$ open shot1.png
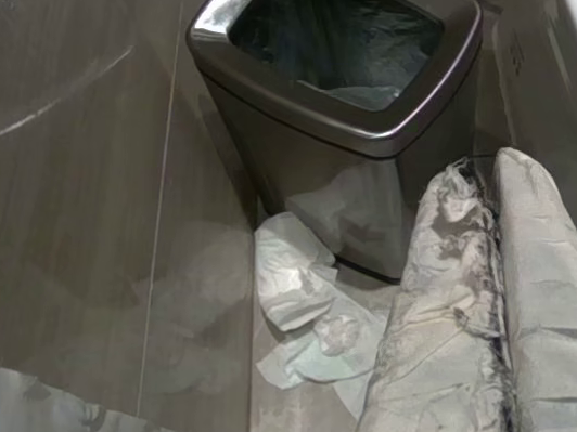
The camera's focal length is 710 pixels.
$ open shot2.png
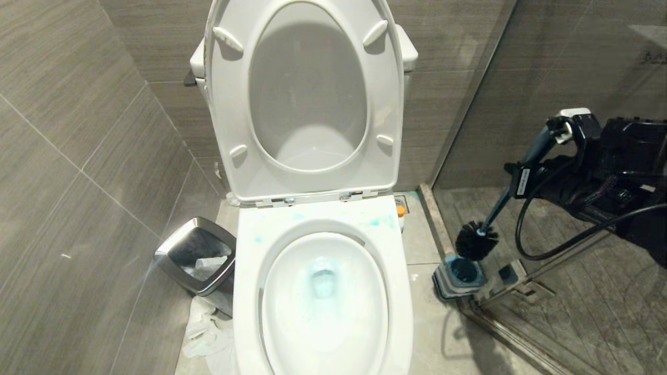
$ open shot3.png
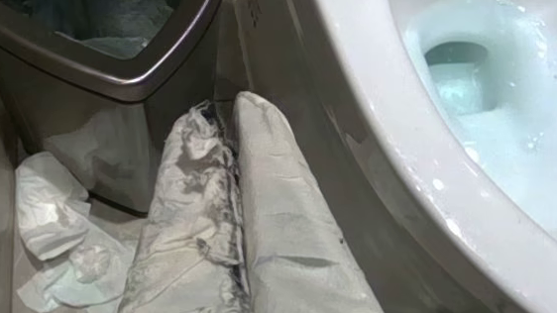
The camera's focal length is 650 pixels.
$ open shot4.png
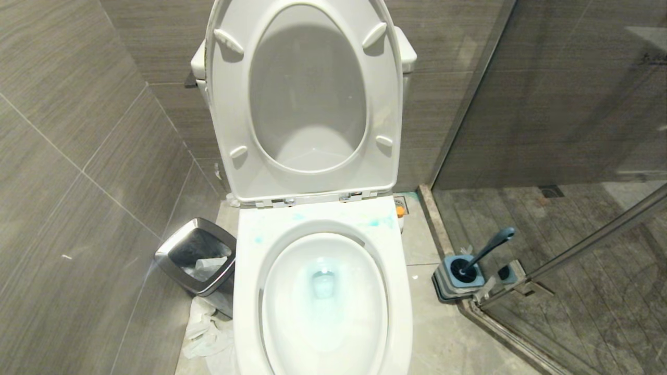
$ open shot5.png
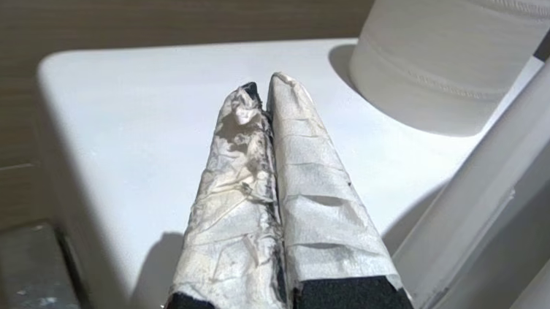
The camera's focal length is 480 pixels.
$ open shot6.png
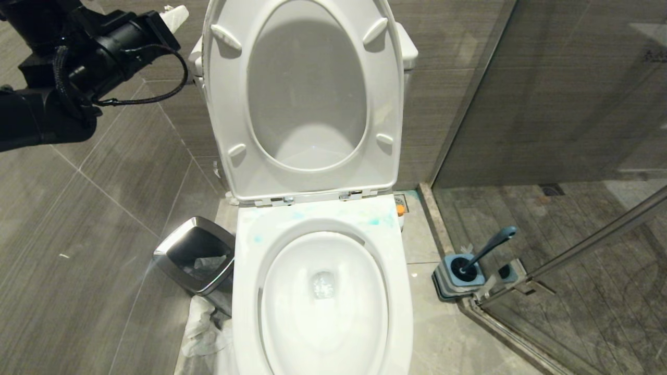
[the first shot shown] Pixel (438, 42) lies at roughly 652 mm from the camera.
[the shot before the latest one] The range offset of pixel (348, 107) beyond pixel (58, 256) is 111 mm.
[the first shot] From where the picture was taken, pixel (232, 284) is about 785 mm away.
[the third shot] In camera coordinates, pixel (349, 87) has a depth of 439 mm.
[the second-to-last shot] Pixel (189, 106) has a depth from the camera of 270 mm.
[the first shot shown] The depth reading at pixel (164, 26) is 665 mm.
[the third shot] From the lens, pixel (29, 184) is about 805 mm away.
